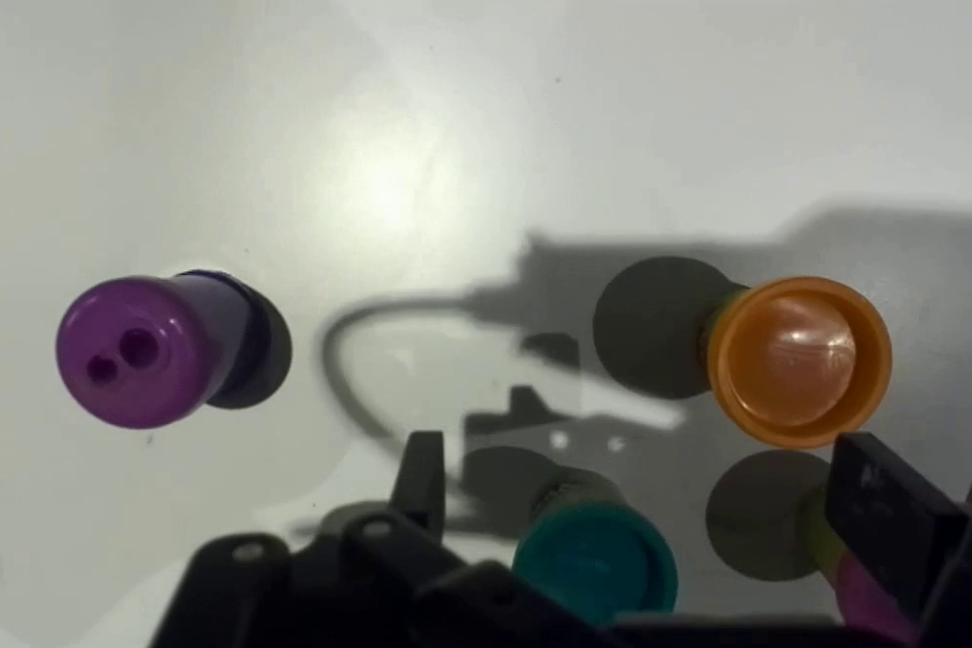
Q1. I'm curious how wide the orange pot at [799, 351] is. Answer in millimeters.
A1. about 50 millimeters

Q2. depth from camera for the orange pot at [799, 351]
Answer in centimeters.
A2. about 20.9 centimeters

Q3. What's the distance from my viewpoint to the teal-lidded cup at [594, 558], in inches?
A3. about 8.8 inches

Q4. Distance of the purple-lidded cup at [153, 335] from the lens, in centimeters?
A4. about 20.7 centimeters

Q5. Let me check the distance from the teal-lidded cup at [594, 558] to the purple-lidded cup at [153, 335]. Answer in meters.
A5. about 0.147 meters

